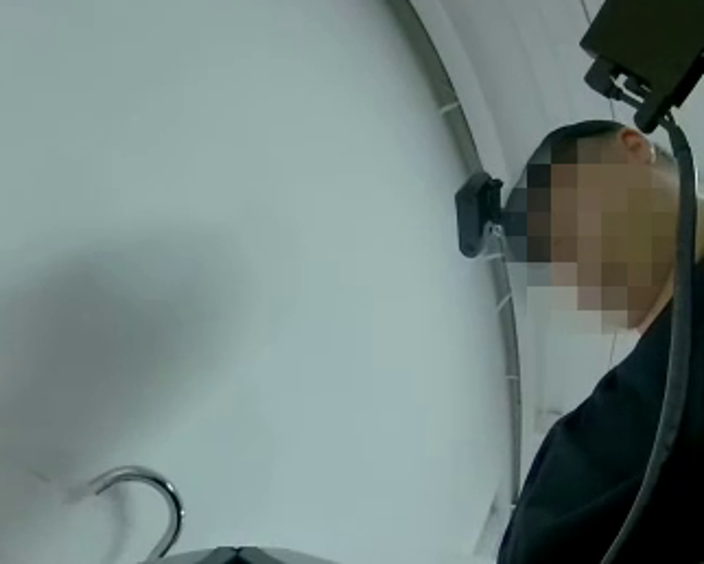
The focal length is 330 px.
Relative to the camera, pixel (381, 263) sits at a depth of 918 mm.
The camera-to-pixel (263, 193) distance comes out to 601 mm.
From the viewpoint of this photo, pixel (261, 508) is 506 mm away.
